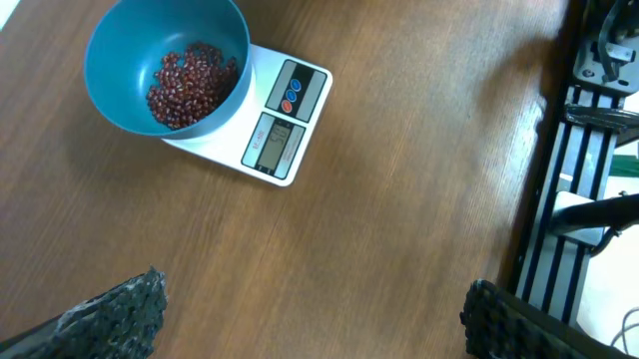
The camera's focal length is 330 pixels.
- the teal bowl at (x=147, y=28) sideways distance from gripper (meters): left by 0.195
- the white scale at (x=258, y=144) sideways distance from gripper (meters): left by 0.072
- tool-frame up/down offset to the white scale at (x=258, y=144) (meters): down by 0.055
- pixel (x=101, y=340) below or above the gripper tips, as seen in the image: below
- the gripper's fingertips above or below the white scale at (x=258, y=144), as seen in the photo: below
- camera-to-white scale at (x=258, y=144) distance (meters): 0.375
